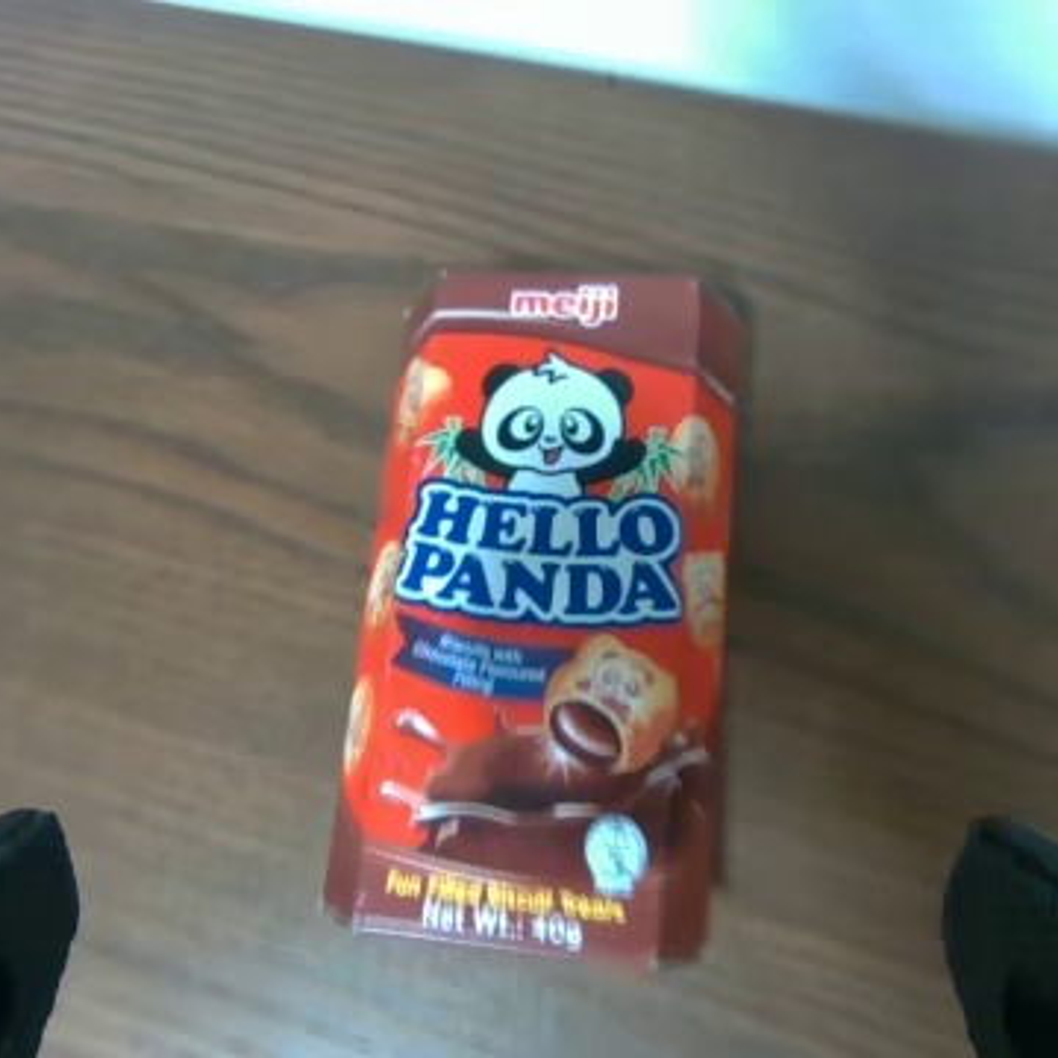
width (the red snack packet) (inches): 2.9
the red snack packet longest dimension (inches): 5.5
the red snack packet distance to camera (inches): 7.2
